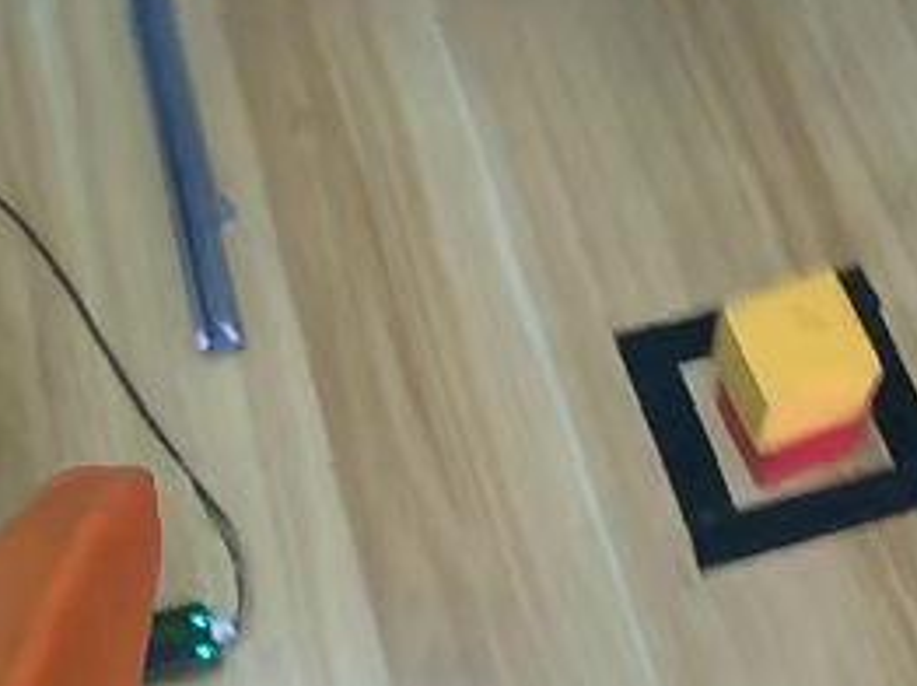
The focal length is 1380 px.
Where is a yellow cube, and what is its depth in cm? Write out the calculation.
Position in the image: (799, 369)
Edge pixels: (722, 389), (865, 332)
Size in pixels = √((865 - 722)² + (389 - 332)²) = 154 px
True size ≈ 5.3 cm
Depth = focal length · true size / size in pixels = 1380 · 5.3 / 154 = 47.5 cm
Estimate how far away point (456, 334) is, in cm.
54.4
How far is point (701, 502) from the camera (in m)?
0.513
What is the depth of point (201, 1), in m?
0.611
